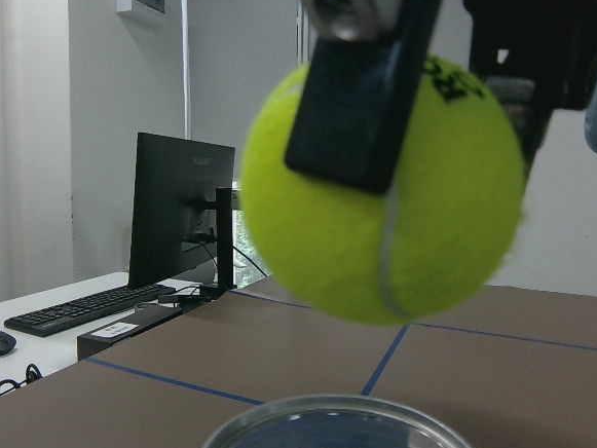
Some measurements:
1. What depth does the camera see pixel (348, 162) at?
117 millimeters.
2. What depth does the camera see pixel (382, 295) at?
138 millimeters.
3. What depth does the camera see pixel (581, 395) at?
628 millimeters.
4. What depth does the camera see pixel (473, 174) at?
126 millimeters.
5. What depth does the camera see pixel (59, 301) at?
1322 millimeters.
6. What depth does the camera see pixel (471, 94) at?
131 millimeters.
